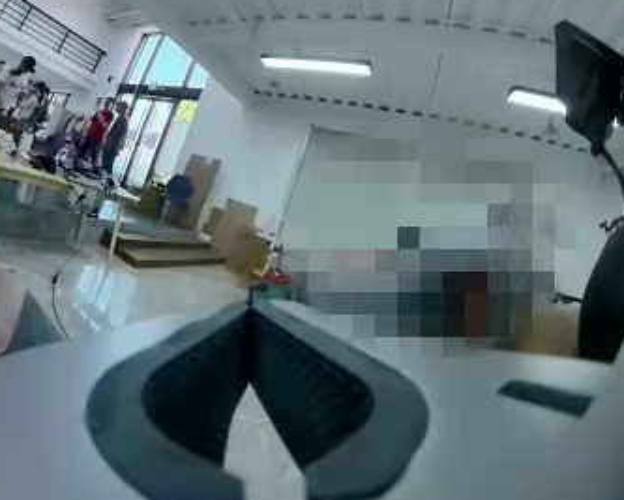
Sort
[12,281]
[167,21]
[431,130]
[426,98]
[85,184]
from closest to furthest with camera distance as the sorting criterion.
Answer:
[12,281], [85,184], [167,21], [426,98], [431,130]

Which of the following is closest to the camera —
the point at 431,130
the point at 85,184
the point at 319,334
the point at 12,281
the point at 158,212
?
the point at 319,334

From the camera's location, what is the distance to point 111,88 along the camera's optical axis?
15.384 feet

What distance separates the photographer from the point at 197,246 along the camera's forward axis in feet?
12.509

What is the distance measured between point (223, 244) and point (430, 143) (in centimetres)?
318.8

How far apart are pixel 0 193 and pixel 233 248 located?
9.508 feet

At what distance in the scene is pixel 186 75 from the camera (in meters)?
4.406

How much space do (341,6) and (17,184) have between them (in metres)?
3.097

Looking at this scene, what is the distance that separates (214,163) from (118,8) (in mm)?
5395

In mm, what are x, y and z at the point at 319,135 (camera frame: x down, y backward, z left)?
(-1615, -3860, -151)

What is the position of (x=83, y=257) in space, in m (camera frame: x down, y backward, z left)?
(0.188, -2.070, 2.005)

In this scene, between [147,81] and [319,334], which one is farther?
[147,81]

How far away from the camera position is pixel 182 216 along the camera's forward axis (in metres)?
4.208

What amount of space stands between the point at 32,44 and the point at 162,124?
388.7 cm

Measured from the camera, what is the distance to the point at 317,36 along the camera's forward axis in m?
2.087

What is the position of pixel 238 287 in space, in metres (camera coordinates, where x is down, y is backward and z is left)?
(0.456, -3.287, 0.828)

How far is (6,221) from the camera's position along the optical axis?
150.2 centimetres

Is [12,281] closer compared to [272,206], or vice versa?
[12,281]

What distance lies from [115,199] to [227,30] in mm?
2098

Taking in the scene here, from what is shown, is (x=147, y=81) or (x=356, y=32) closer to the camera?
(x=356, y=32)

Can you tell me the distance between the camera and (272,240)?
3.775 metres

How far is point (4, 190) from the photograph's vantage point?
4.560 ft

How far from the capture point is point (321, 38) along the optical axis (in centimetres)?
210.7
